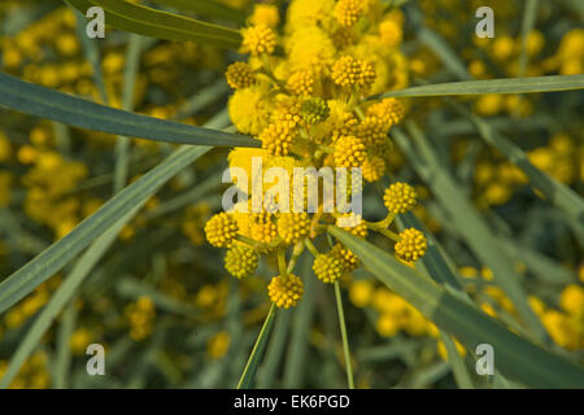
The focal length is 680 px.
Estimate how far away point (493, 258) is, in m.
0.120
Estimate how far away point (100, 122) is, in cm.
8.2
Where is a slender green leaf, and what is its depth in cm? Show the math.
Pixel: (467, 223)
Opposite edges: (400, 130), (545, 337)
Size in pixels = √((545 − 400)² + (337 − 130)²) = 253 px
Actual size ≈ 4.6 cm
Distance = focal length × actual size ÷ size in pixels = 680 × 4.6 ÷ 253 = 12.4 cm
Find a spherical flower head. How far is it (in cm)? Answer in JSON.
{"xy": [251, 109], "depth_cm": 9.9}
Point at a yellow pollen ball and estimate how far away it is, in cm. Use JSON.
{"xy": [352, 73], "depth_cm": 9.5}
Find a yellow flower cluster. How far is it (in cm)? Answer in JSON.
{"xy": [286, 291], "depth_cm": 9.3}
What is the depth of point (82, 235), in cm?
9.1
